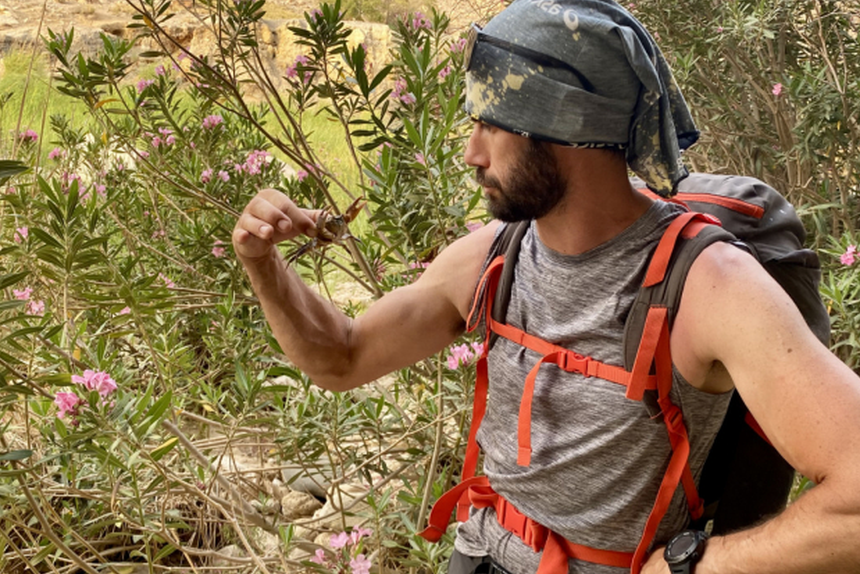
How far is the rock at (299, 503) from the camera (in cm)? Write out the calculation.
Edge pixels: (280, 502), (323, 502)
True span ≈ 18.9 cm
Span in the image = 323 - 280 = 43 px
Focal length ≈ 820 px
Depth = focal length × true span / span in the image = 820 × 18.9 / 43 = 360.4 cm
